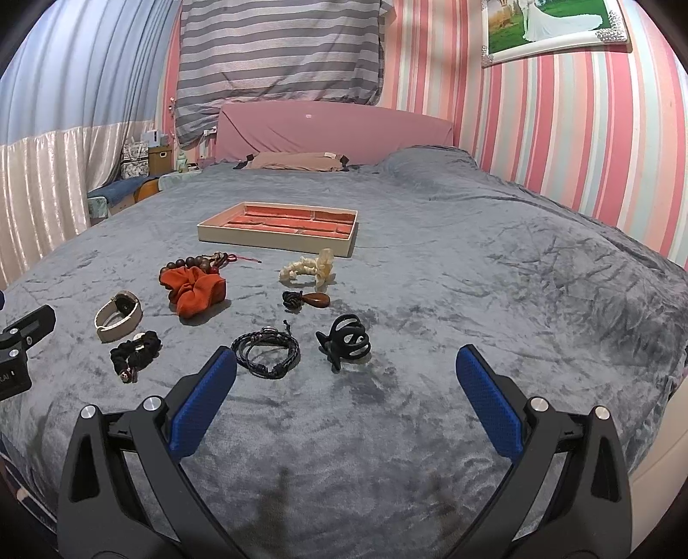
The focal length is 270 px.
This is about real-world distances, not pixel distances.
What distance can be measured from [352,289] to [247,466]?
293mm

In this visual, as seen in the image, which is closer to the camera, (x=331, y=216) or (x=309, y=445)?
(x=309, y=445)

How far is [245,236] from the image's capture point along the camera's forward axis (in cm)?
50.1

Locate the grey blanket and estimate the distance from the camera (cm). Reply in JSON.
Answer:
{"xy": [495, 301], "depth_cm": 39.8}

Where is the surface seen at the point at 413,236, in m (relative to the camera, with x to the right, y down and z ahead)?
(0.172, -0.092, 0.644)

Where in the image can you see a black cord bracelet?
(267, 351)

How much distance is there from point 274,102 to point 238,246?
188.0 centimetres

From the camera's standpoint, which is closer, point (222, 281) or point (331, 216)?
point (222, 281)

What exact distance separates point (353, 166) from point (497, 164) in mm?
1081

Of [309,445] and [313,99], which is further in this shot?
[313,99]

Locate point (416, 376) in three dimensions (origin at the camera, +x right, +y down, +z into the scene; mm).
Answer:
(77, 109, 261)

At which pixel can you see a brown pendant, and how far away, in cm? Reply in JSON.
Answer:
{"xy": [308, 300], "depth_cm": 35.6}

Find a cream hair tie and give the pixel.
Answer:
[308,267]

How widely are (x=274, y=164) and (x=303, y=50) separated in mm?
1048

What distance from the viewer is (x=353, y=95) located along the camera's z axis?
183.2cm

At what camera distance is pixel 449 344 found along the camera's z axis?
310mm

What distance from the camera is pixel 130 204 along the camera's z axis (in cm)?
154.1

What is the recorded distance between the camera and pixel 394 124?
191.3cm

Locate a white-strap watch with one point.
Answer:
(118, 316)

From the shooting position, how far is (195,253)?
0.466 meters

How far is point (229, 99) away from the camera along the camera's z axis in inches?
68.64

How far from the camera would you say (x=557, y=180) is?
37.57 inches

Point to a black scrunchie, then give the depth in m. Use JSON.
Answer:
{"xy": [136, 355], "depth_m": 0.206}
